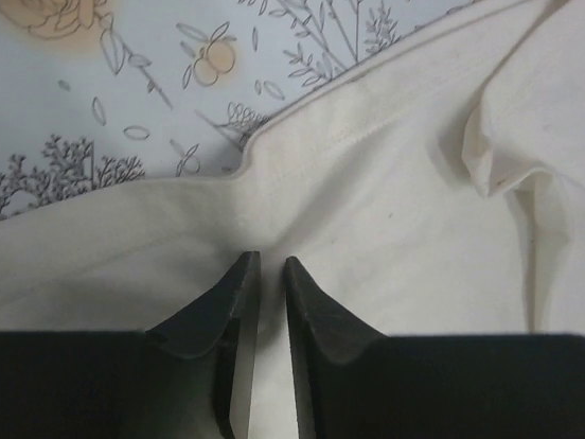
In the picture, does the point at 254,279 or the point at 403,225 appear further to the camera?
the point at 403,225

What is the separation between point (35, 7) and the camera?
107mm

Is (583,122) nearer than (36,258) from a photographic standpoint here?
No

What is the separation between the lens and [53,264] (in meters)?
0.119

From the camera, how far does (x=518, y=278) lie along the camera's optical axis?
0.244 m

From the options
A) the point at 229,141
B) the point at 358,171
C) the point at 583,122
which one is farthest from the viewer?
the point at 583,122

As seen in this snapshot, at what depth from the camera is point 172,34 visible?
0.125 meters

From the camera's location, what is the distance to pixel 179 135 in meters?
0.132

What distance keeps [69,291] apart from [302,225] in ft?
0.278

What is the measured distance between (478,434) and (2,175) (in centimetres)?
12.5

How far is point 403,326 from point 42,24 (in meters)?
0.183

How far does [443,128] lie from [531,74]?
67 mm

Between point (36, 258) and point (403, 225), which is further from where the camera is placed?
point (403, 225)

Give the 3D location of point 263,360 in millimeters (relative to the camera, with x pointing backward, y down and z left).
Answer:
(-165, 56, 12)

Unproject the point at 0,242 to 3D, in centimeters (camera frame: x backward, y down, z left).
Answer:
(-11.1, 0.6, 8.1)

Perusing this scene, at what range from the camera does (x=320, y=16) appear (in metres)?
0.150

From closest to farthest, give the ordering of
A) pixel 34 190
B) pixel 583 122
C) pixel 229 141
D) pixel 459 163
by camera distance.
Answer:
pixel 34 190, pixel 229 141, pixel 459 163, pixel 583 122

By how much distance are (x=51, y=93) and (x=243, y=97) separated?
0.058m

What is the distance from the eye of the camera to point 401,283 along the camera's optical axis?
0.195m

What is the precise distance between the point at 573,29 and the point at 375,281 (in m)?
0.175

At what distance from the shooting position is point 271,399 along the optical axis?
16.8 centimetres

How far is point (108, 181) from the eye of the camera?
0.405 feet

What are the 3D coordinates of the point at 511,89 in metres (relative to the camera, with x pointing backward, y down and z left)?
(-0.209, -0.064, -0.109)
